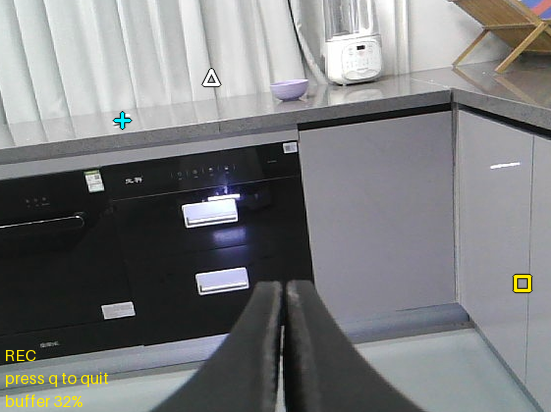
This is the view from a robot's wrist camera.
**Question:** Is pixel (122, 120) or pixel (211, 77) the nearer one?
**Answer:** pixel (122, 120)

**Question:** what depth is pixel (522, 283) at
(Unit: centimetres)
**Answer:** 117

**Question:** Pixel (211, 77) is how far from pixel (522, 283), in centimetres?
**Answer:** 138

